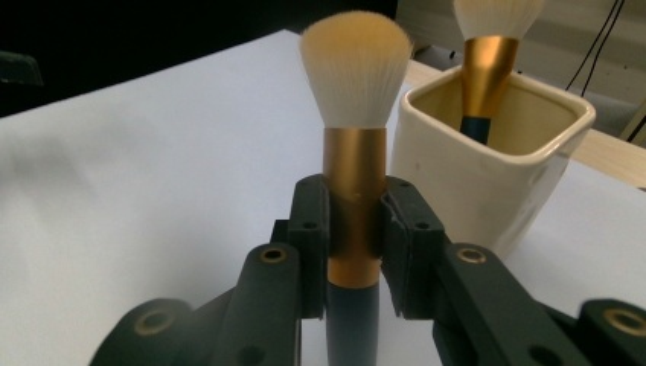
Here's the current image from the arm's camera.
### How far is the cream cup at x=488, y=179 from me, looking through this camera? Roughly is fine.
156 millimetres

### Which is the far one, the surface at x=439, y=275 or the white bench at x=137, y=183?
the white bench at x=137, y=183

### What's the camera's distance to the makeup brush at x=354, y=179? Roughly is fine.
85 millimetres

